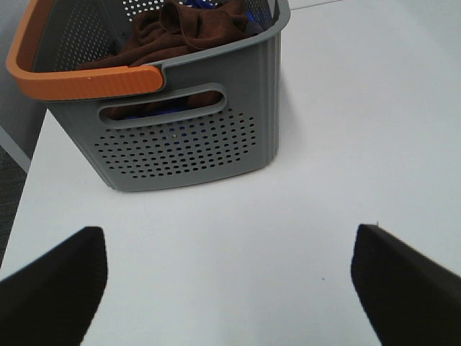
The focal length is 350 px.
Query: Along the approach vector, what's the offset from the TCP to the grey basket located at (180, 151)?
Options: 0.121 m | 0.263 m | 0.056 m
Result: 0.263 m
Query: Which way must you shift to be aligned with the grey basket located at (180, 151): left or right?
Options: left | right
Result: left
